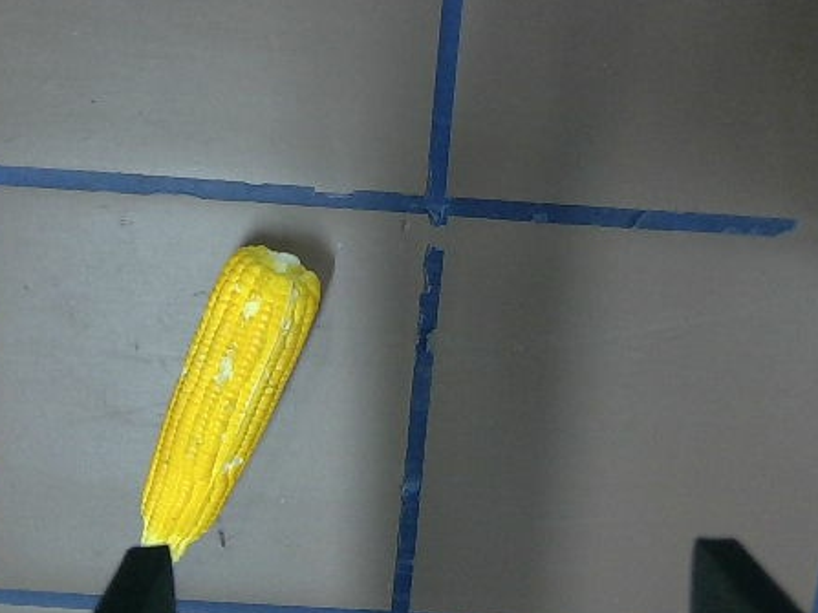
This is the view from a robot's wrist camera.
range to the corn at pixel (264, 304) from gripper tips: 243 mm
